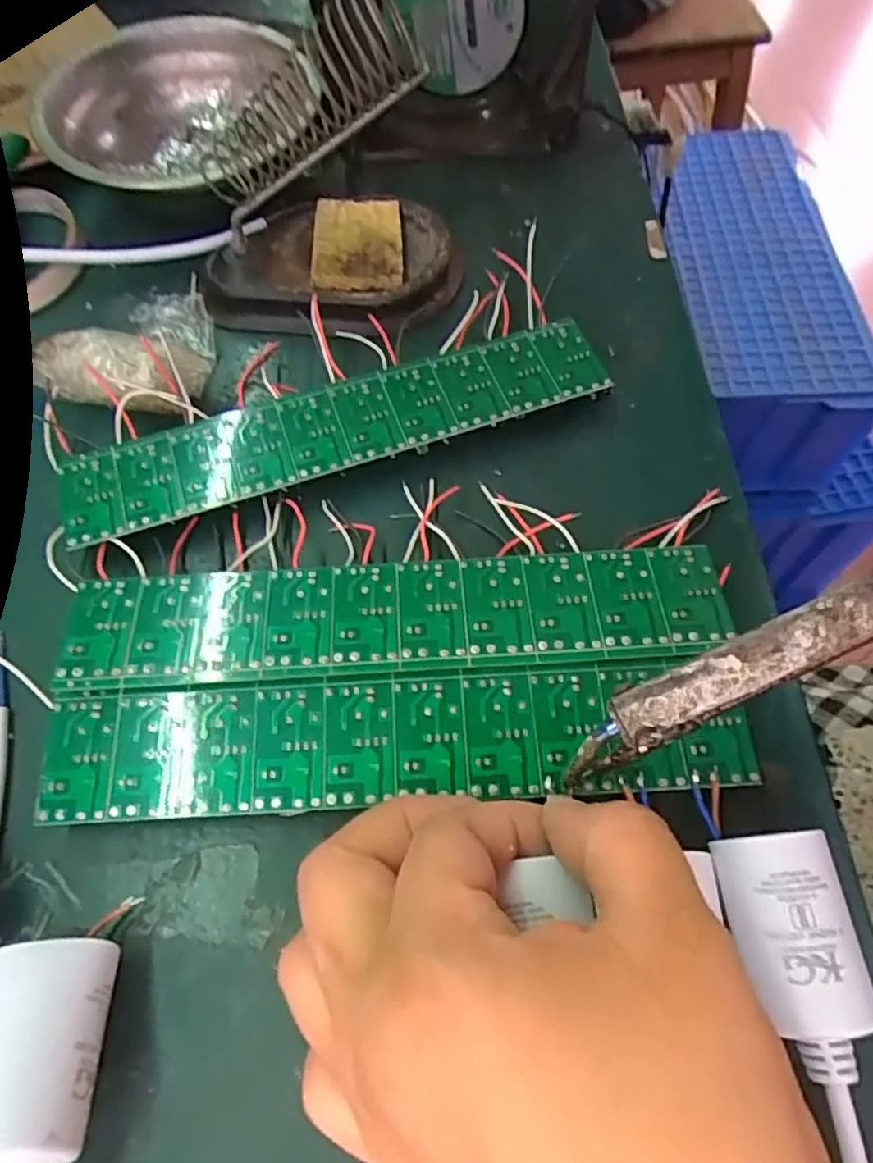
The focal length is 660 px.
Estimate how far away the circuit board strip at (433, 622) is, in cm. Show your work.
Edge pixels: (63, 639), (723, 596)
Actual size ≈ 20.2 cm
Size in pixels = √((723 - 63)² + (639 - 596)²) = 661 px
Depth = focal length · actual size / size in pixels = 660 · 20.2 / 661 = 20.2 cm
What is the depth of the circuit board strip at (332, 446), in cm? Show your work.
Edge pixels: (62, 506), (595, 351)
Actual size ≈ 20.3 cm
Size in pixels = √((595 - 62)² + (506 - 351)²) = 555 px
Depth = focal length · actual size / size in pixels = 660 · 20.3 / 555 = 24.1 cm
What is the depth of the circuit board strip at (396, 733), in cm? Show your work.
Edge pixels: (40, 765), (747, 719)
Actual size ≈ 20.0 cm
Size in pixels = √((747 - 40)² + (765 - 719)²) = 708 px
Depth = focal length · actual size / size in pixels = 660 · 20.0 / 708 = 18.6 cm
